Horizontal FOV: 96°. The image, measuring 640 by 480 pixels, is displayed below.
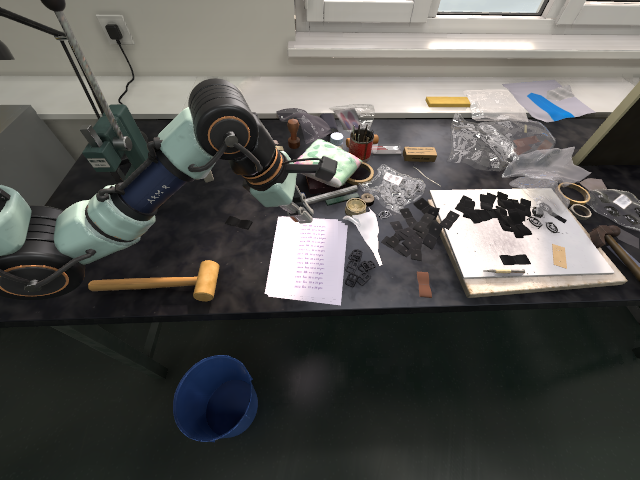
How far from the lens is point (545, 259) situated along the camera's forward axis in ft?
2.062

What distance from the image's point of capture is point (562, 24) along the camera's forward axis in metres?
1.079

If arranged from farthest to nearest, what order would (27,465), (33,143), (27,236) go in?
1. (27,465)
2. (33,143)
3. (27,236)

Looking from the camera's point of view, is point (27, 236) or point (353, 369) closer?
point (27, 236)

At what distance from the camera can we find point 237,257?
0.644 m

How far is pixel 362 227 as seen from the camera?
27.23 inches

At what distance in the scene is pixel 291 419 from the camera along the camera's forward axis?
1102 mm

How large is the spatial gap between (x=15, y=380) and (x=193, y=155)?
4.942ft

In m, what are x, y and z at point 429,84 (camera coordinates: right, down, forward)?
(0.417, -0.592, 1.107)

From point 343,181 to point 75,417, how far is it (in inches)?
52.03

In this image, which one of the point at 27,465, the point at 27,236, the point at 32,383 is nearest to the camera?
the point at 27,236

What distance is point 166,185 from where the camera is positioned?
1.177 feet

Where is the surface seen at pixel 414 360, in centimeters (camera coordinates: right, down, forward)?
(40.4, 51.5, 124.1)

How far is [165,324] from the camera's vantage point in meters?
1.310

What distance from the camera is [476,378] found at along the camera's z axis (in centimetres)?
120.4

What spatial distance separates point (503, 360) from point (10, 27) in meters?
2.203

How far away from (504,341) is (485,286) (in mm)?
928

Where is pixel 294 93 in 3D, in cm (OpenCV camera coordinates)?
(-9.2, -52.6, 104.2)

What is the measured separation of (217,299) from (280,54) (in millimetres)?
929

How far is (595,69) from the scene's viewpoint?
115.2 centimetres

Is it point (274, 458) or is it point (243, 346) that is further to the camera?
point (243, 346)

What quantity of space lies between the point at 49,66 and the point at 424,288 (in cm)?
147.7
